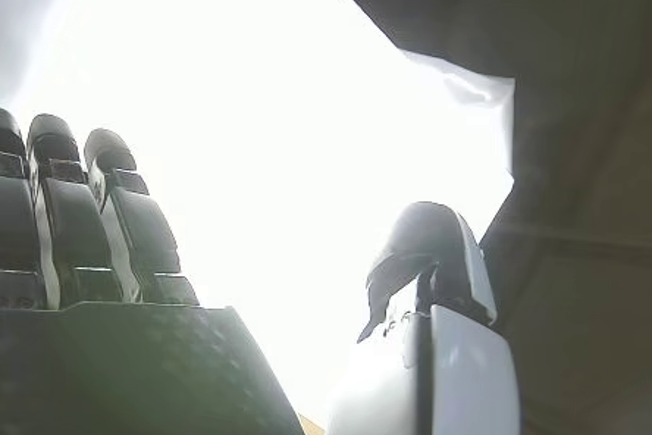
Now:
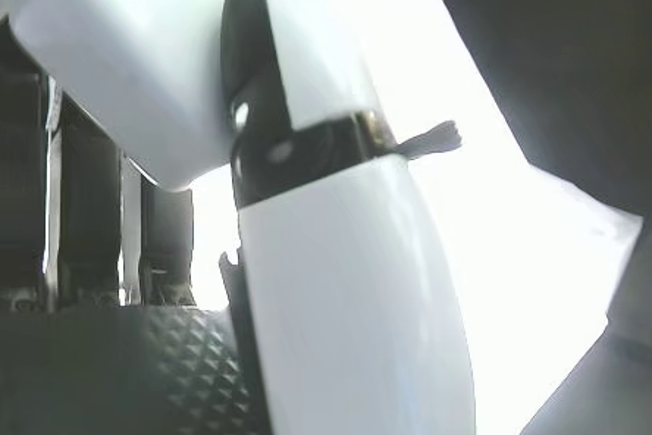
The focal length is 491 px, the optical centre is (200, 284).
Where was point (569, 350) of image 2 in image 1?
[481, 210]
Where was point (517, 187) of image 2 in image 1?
[393, 67]
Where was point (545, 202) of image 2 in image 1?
[421, 77]
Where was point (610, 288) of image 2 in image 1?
[503, 149]
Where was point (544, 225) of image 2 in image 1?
[426, 98]
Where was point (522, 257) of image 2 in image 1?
[415, 130]
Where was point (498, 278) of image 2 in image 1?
[399, 151]
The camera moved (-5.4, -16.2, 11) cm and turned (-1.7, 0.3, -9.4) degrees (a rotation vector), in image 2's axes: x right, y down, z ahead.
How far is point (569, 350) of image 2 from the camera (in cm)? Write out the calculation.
Match in image 1: (481, 210)
Lens distortion: too large to triangulate
Estimated depth ≈ 68.5 cm
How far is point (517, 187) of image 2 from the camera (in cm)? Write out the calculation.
Match in image 1: (393, 67)
Lens distortion: small
Corrected for the turn = (393, 67) rotated by (1.7, -0.3, 9.4) degrees = (427, 85)
Shift in y = 85 - 187 = -102 px
Pixels from centre = 85 - 284 = -199 px
Depth = (focal length × move down - pixels from centre × move ahead) / shift = (491 × (-16.2) - (-199) × 11) / (-102) = (-7954.2 - (-2189)) / (-102) = -5765.2 / (-102) = 56.5 cm
